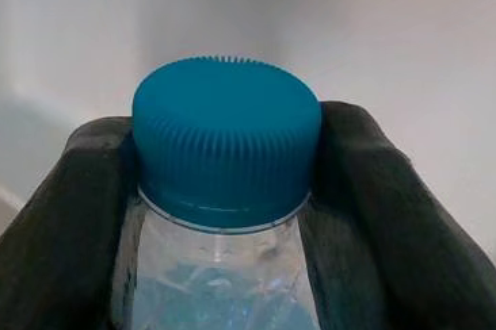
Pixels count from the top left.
> For the blue cap, is its width over 1 centimetre? Write 1 for yes and 0 for no.
1
